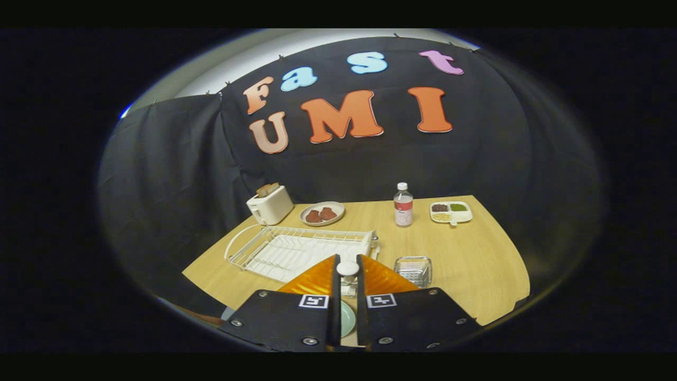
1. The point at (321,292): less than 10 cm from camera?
Yes
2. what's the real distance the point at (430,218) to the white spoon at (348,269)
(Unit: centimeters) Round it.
53
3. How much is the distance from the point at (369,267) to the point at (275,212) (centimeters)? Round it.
60
